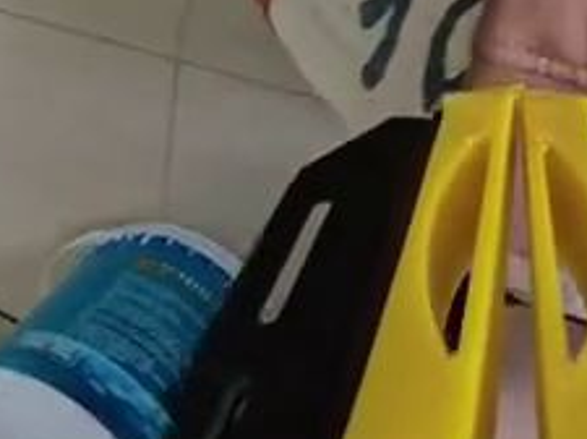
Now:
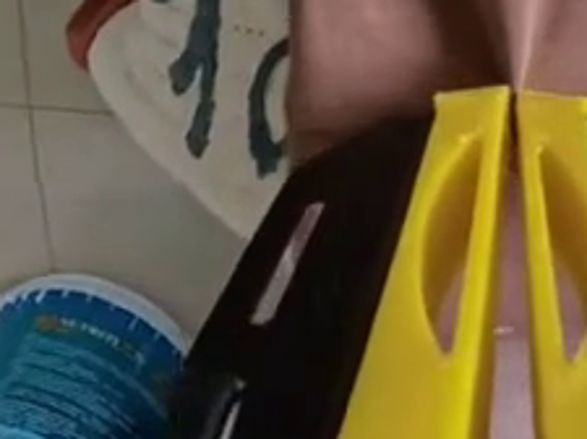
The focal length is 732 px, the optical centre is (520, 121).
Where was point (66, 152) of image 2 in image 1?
[203, 111]
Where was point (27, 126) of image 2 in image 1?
[172, 79]
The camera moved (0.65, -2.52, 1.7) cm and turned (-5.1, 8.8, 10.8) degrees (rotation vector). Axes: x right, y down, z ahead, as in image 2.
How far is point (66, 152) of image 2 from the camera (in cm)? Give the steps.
Same point in image 1: (203, 111)
Lens distortion: too large to triangulate
Depth ≈ 52.2 cm
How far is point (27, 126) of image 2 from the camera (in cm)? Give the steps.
Same point in image 1: (172, 79)
Lens distortion: too large to triangulate
Depth ≈ 51.0 cm
